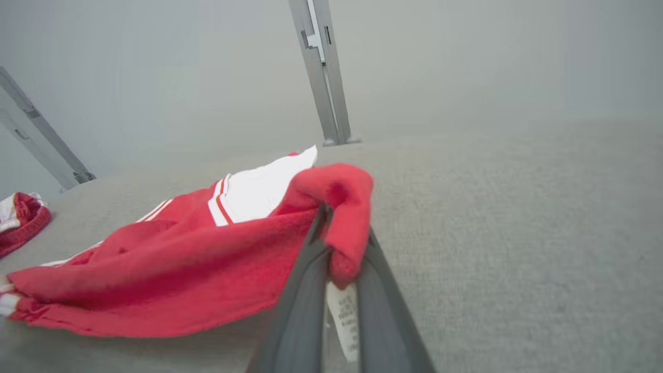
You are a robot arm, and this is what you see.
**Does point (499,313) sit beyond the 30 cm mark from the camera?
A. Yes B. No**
B. No

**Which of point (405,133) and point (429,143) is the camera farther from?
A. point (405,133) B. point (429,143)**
A. point (405,133)

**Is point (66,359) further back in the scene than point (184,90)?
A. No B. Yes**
A. No

